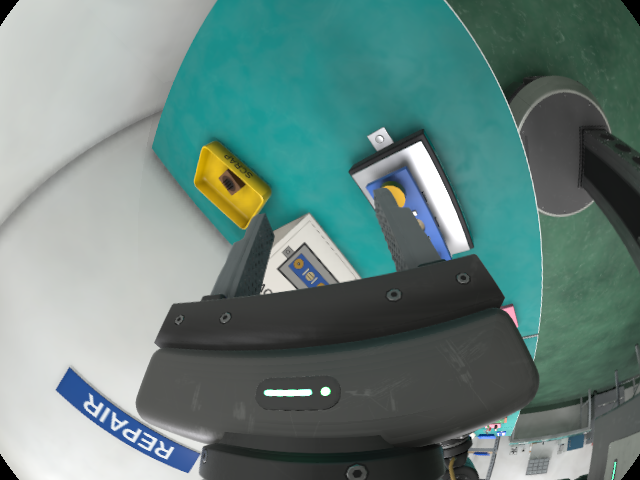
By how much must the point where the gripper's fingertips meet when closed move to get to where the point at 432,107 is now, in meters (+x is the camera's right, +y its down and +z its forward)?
(0.114, -0.118, 0.040)

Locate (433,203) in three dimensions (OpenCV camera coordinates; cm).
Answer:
(12.6, -4.0, 23.4)

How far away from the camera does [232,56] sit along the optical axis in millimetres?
226

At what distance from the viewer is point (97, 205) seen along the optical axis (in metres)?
0.327

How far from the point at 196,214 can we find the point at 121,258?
21.1 cm

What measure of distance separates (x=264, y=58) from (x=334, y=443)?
1.075 ft

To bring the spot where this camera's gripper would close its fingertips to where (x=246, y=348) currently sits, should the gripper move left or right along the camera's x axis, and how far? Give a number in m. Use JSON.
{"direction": "left", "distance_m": 0.021}

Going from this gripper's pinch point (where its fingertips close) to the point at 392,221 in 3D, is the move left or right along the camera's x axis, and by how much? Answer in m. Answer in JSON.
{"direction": "right", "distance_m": 0.034}

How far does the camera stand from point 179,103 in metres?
0.310

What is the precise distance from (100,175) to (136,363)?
0.409 meters

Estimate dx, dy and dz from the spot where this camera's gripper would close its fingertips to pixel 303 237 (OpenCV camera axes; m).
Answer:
(-0.026, 0.013, 0.203)

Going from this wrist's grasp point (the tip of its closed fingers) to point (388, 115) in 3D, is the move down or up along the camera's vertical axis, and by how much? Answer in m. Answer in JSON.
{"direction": "up", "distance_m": 0.117}

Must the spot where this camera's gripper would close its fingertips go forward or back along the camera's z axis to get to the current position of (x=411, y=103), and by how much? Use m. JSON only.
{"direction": "forward", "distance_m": 0.047}

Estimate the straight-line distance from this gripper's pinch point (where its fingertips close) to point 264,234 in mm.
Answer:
39

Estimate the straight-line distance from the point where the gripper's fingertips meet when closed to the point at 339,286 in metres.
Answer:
0.091

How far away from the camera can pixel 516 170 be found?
0.185 meters

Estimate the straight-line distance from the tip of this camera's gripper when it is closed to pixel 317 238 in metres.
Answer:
0.214

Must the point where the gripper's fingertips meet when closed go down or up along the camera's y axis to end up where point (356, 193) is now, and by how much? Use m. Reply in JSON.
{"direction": "up", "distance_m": 0.045}

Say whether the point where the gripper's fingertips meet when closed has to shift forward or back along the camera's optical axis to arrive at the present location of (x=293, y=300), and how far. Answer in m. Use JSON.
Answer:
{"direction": "back", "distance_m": 0.086}

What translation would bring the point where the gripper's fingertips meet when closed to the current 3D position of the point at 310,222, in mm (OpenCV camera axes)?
(-15, -10, 206)
